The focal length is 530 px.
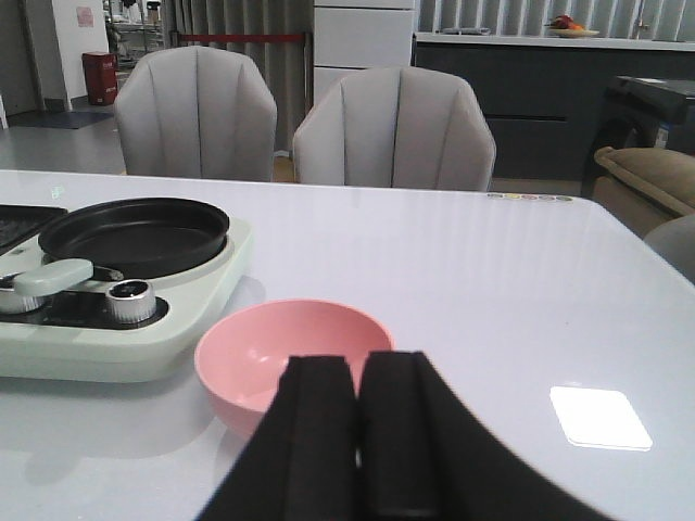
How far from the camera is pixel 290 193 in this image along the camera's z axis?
0.86 metres

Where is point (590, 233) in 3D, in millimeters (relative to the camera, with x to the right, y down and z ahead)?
(339, -19, 743)

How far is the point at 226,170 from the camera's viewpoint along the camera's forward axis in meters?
1.81

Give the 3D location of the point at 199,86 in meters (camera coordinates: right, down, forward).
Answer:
(-0.477, -0.530, 1.764)

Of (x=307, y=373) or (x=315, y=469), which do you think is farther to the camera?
(x=307, y=373)

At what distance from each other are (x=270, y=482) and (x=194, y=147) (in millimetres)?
1826

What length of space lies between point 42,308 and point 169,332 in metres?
0.10

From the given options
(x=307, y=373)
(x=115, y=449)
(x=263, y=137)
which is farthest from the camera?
(x=263, y=137)

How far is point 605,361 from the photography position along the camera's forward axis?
46.1cm

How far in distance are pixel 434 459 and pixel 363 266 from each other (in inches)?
21.19

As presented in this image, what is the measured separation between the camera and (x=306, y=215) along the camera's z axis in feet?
2.55

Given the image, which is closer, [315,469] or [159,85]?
[315,469]

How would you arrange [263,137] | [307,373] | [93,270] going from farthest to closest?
[263,137], [93,270], [307,373]

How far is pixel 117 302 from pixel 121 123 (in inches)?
56.06

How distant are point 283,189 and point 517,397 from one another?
22.53 inches

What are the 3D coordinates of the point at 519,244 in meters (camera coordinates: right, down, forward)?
(0.228, -0.004, 0.699)

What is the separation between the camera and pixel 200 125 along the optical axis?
1.78m

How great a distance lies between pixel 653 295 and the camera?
57.8cm

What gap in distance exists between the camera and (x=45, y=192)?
2.735 ft

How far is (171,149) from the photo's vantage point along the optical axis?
175.8 centimetres

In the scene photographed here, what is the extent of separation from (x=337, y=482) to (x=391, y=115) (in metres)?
1.33

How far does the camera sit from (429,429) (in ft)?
0.29

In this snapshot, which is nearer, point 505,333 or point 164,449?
point 164,449
